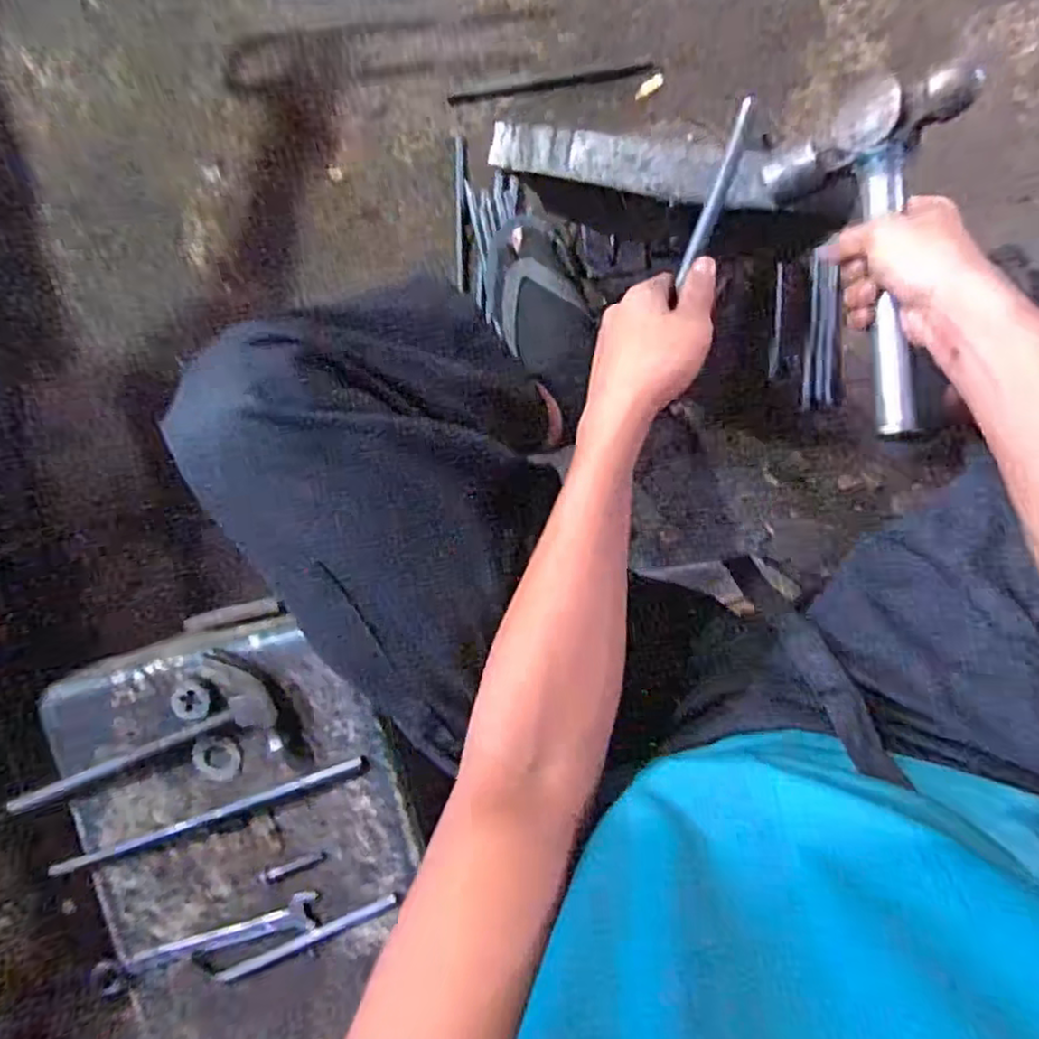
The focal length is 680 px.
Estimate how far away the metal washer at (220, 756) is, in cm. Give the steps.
Edges: (191, 759), (243, 759)
Physical span parallel to the image plane: about 4.7 cm
Apparent span = 243 - 191 = 52 px
Depth = focal length * physical span / apparent span = 680 * 4.7 / 52 = 61.5 cm
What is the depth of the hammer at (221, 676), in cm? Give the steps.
Edges: (5, 806), (279, 736)
Physical span parallel to the image plane: about 25.2 cm
Apparent span = sqrt((279 - 5)^2 + (806 - 736)^2) = 283 px
Depth = focal length * physical span / apparent span = 680 * 25.2 / 283 = 60.6 cm
